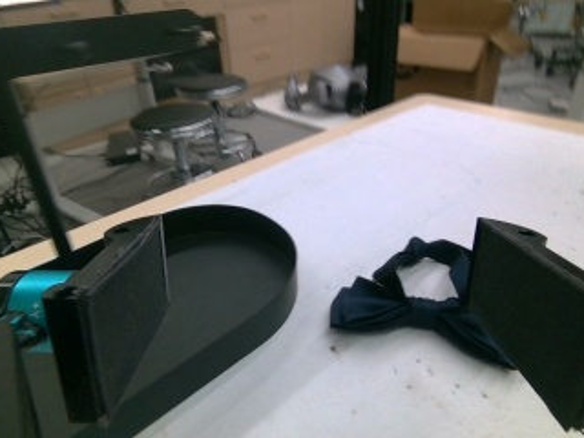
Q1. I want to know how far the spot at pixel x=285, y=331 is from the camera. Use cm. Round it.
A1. 27

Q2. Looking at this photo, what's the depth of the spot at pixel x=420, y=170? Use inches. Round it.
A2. 19

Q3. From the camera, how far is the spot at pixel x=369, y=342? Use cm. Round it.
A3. 26

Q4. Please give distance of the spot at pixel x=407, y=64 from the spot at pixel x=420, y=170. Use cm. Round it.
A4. 188

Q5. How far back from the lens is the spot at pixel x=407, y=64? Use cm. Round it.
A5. 212

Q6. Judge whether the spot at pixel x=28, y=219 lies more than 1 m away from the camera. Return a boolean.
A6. true

